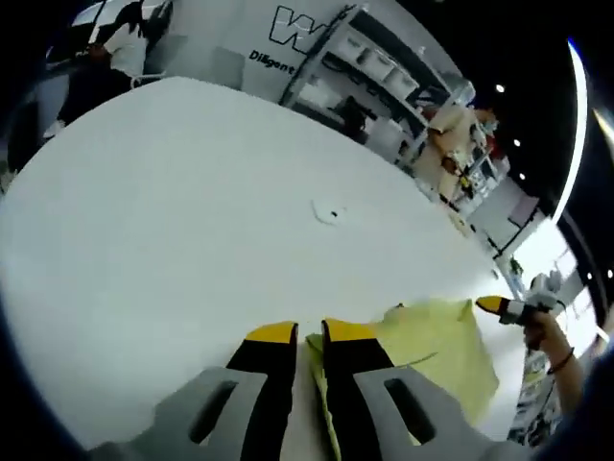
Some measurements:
Identify the one closer to the camera: the garment located at (436, 346) or the point at (328, 154).
Answer: the garment located at (436, 346)
Identify the one closer to the camera: the point at (418, 201) or the point at (161, 202).
Answer: the point at (161, 202)
Identify the one closer to the camera: the point at (348, 73) or the point at (219, 126).
Answer: the point at (219, 126)
Identify the one closer to the camera: the point at (182, 205) or the point at (170, 235).
Answer: the point at (170, 235)
Could you tell me how far apart the point at (161, 202) and the garment located at (436, 346) really are? (in m) Round it.
Answer: 0.34 metres
how far between the point at (348, 73) and the point at (328, 154)
(in m) Round it.
Answer: 2.20 metres
Measure the point at (182, 205) to the point at (418, 201), straight line. (in m) Round it.
Answer: 0.74 metres
